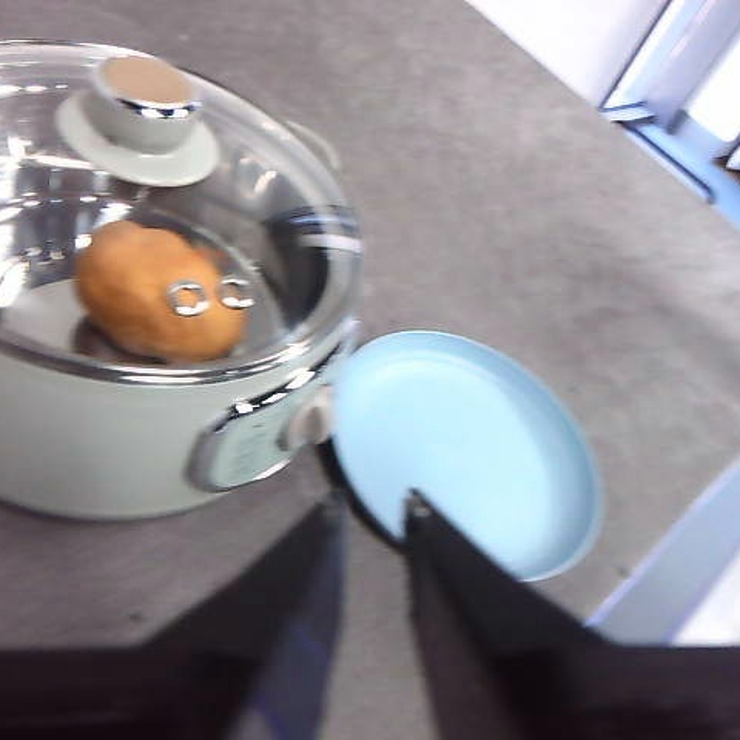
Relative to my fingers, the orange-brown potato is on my left.
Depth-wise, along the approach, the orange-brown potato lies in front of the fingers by 9.2 inches.
